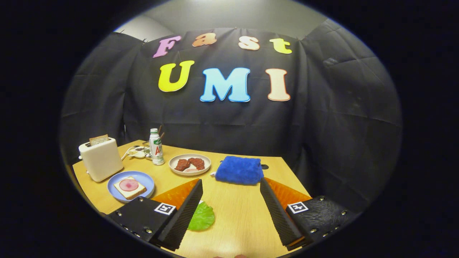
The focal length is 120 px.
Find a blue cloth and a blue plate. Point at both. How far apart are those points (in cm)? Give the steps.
Blue cloth: pixel (239, 170), depth ≈ 44.3 cm
Blue plate: pixel (145, 178), depth ≈ 33.4 cm
Difference across the image ≈ 37.5 cm
Depth difference = 44.3 - 33.4 = 10.9 cm
Distance = √(difference across the image² + depth difference²) = √(37.5² + 10.9²) = 39.1 cm
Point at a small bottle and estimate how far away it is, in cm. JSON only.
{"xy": [156, 147], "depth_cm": 47.9}
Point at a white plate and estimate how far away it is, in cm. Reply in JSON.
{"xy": [190, 171], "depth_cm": 47.9}
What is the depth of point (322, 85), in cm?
59.3
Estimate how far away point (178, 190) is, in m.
0.101
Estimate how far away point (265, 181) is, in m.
0.126
